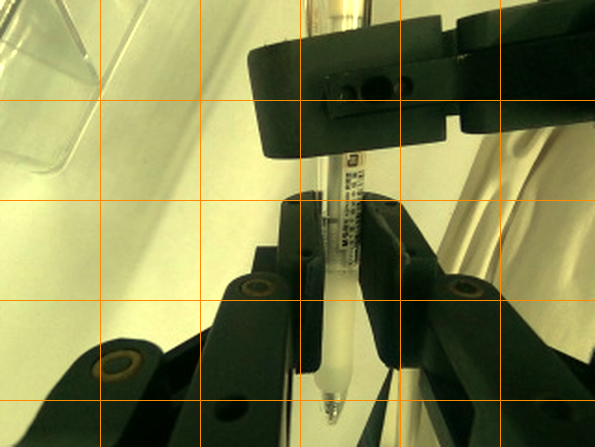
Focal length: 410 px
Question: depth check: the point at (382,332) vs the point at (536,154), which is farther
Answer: The point at (536,154)

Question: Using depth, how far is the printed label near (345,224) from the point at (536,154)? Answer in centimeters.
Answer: Approximately 21.2 cm

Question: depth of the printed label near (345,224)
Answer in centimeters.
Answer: Approximately 10.4 cm

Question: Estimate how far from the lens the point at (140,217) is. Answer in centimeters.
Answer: Approximately 18.2 cm

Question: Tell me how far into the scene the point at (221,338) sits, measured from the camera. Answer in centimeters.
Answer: Approximately 6.2 cm

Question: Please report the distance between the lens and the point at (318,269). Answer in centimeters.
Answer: Approximately 8.1 cm

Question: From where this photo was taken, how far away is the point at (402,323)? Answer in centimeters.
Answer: Approximately 8.0 cm

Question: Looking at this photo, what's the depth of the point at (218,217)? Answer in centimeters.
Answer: Approximately 19.4 cm

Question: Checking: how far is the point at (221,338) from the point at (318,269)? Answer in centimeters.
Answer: Approximately 2.6 cm

